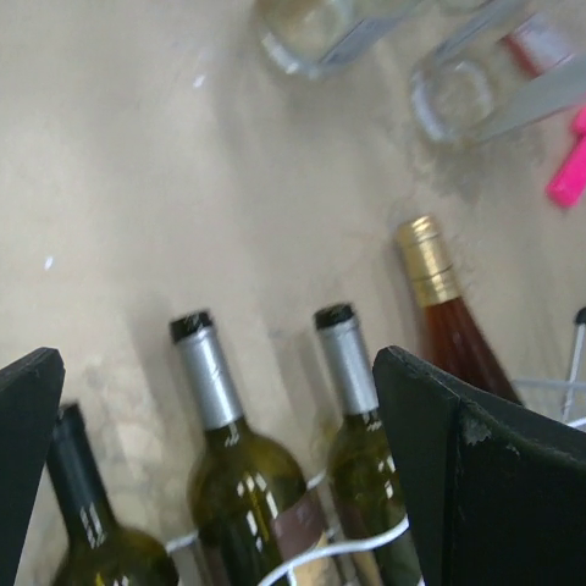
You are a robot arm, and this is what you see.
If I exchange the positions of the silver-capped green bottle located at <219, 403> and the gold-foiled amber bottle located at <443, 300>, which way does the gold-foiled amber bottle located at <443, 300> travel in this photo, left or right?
left

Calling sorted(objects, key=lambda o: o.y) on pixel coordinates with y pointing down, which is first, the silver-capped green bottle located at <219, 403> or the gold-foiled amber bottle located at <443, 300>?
the gold-foiled amber bottle

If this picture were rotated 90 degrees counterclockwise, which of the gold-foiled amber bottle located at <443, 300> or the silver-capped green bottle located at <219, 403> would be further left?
the gold-foiled amber bottle

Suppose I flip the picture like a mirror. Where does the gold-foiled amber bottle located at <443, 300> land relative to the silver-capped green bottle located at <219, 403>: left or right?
left

